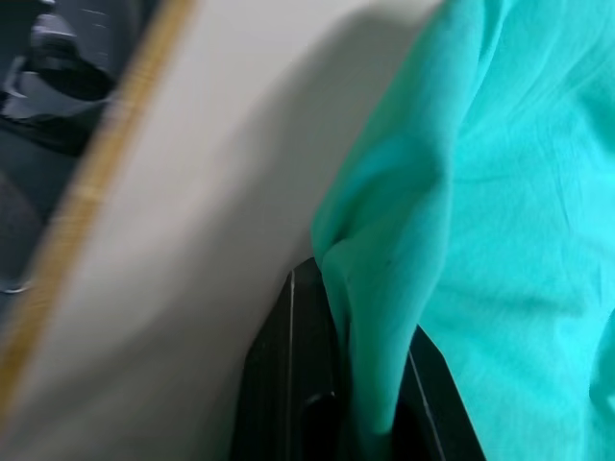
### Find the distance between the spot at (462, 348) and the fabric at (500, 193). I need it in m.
0.044

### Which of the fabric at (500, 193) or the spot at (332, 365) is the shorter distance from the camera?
spot at (332, 365)

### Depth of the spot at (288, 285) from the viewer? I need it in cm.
7.5

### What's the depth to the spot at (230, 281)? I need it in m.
0.091

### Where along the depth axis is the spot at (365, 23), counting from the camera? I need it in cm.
11.0

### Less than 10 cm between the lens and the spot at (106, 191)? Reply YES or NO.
YES.

